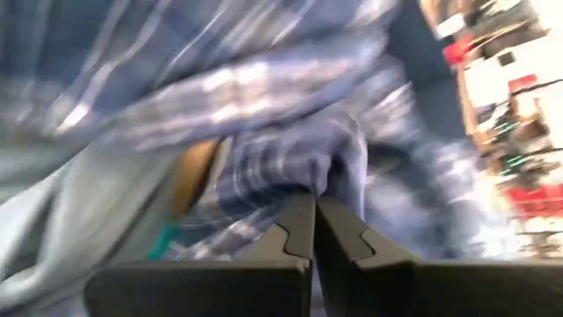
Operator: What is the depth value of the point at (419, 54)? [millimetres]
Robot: 455 millimetres
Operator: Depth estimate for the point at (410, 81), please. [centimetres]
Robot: 48.5 centimetres
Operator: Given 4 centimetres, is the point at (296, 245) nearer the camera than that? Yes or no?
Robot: No
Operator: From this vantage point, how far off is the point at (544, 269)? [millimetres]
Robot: 34 millimetres
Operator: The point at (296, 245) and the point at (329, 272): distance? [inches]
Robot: 0.7 inches
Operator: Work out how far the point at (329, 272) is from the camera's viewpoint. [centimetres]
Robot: 7.6 centimetres
